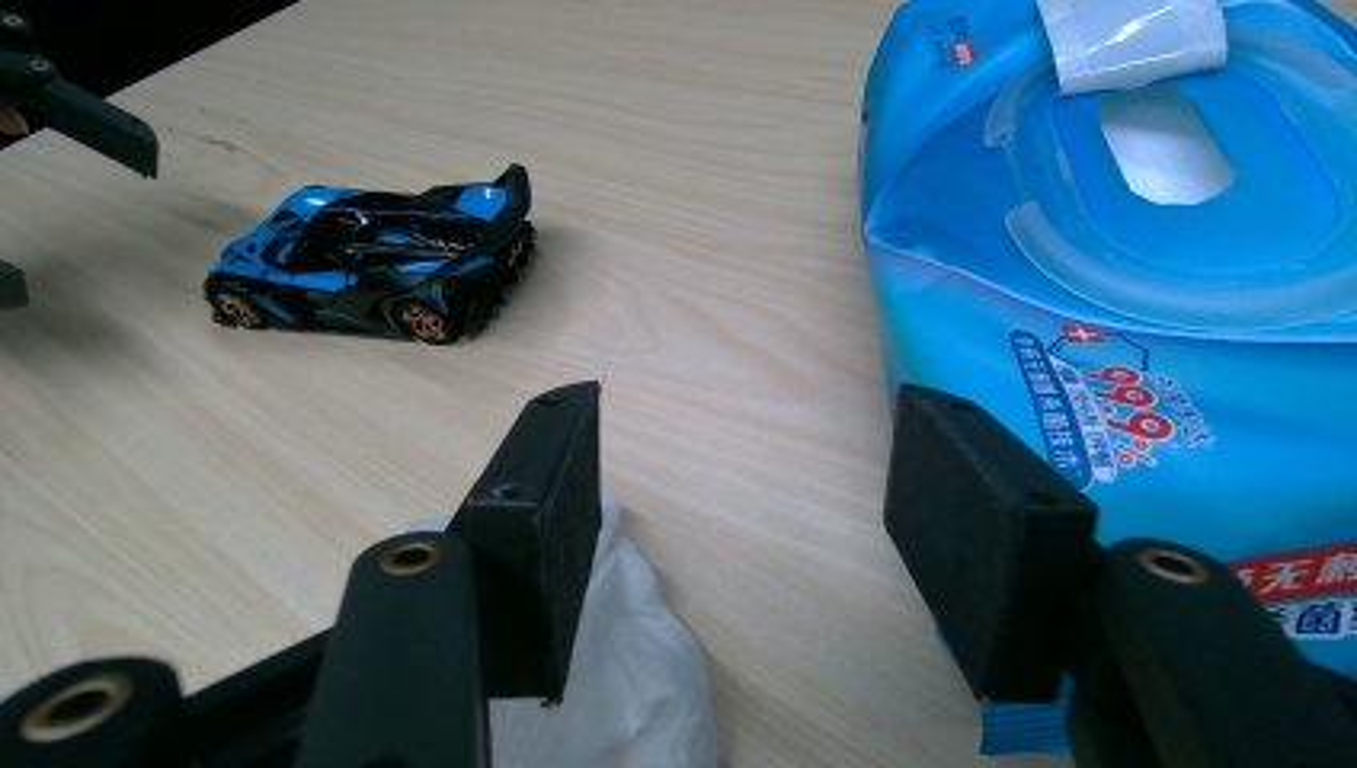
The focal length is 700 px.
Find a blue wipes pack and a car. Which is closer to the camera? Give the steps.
Blue wipes pack: at (1108, 225), depth ≈ 15.6 cm
Car: at (398, 264), depth ≈ 25.3 cm
Comparison: 15.6 < 25.3
Closer to the camera: blue wipes pack
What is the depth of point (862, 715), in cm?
15.0
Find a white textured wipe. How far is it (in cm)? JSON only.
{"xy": [1128, 43], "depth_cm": 17.9}
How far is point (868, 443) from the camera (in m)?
0.20
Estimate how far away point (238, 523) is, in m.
0.22
